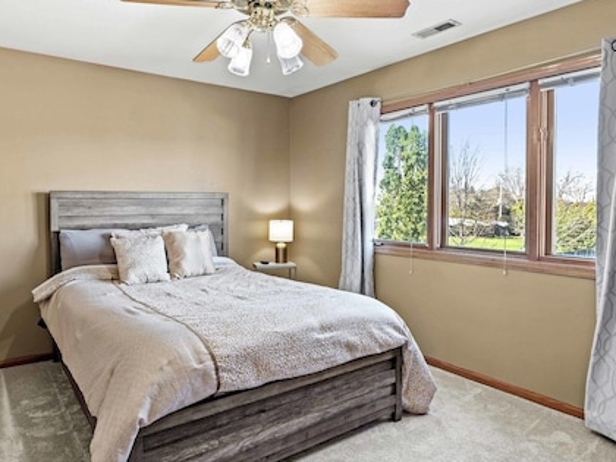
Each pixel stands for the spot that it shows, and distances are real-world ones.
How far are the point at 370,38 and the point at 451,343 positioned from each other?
2402 mm

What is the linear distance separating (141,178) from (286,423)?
105 inches

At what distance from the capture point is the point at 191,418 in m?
1.86

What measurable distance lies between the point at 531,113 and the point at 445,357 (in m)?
1.90

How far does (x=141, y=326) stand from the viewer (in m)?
2.08

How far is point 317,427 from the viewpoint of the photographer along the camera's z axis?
238cm

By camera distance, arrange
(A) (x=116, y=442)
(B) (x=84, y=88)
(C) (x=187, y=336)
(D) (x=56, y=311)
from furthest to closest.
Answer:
(B) (x=84, y=88), (D) (x=56, y=311), (C) (x=187, y=336), (A) (x=116, y=442)

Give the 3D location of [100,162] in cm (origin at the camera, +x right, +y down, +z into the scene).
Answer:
(-183, -61, 372)

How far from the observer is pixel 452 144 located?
3.70 m

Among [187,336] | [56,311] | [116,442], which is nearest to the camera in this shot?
[116,442]

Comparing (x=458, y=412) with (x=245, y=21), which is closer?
(x=245, y=21)

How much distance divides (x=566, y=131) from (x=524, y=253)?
83 centimetres

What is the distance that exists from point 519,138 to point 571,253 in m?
0.83

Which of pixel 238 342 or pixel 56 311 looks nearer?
pixel 238 342

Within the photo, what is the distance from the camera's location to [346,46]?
11.4ft

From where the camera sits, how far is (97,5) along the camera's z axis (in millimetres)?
2588

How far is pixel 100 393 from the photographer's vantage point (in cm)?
188

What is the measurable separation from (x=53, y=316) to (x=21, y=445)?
86 cm

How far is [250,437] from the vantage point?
2.10 m

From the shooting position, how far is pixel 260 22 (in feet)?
7.34

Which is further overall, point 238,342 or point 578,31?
point 578,31

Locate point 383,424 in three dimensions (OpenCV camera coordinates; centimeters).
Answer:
(42, 112, 272)

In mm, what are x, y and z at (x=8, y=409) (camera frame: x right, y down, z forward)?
(-1881, 1121, 2644)
